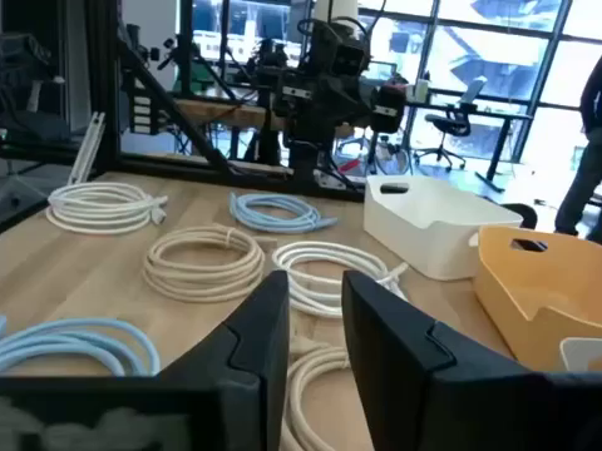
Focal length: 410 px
Work out how far point (368, 182) is from the camera's viewpoint. No need to be exact.
The distance between the lens and point (368, 182) is 0.64 m.
What distance is point (316, 335) from the camera at? No need to be exact.
By my estimate, point (316, 335) is 0.38 m from the camera.
how far is point (5, 144) from point (368, 182) in real life
No need to be exact.
The distance of point (368, 182) from point (5, 144) is about 0.70 m.
